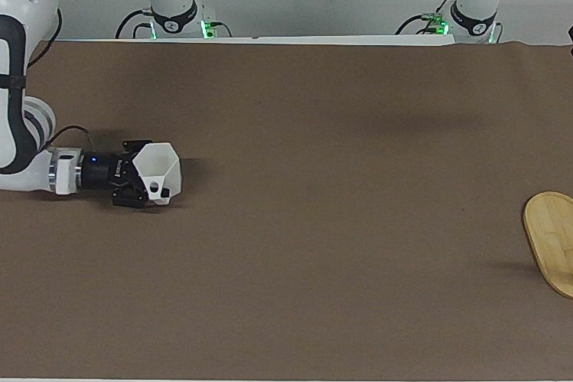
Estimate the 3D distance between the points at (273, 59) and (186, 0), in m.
0.291
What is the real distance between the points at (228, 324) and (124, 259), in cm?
24.2
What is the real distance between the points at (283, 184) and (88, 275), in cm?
40.5
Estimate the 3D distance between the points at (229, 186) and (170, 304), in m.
0.256
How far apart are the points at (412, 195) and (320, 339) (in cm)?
34.5
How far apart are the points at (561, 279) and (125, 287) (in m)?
0.806
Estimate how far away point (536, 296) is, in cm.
86.4
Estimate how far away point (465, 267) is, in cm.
89.9
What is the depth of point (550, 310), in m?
0.852
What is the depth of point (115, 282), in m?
0.870
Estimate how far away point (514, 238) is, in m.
0.930
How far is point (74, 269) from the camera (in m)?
0.882
